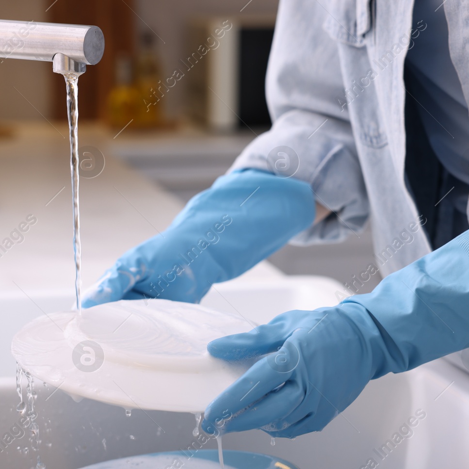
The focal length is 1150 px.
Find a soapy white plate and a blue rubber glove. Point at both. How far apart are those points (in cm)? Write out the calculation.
Soapy white plate: at (133, 353), depth ≈ 94.3 cm
Blue rubber glove: at (367, 338), depth ≈ 99.3 cm
Difference across the image ≈ 19.9 cm
Depth difference = 99.3 − 94.3 = 5.0 cm
Straight-line distance = √(difference across the image² + depth difference²) = √(19.9² + 5.0²) = 20.5 cm
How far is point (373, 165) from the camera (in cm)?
130.0
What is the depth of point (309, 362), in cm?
96.1
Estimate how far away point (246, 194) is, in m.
1.332
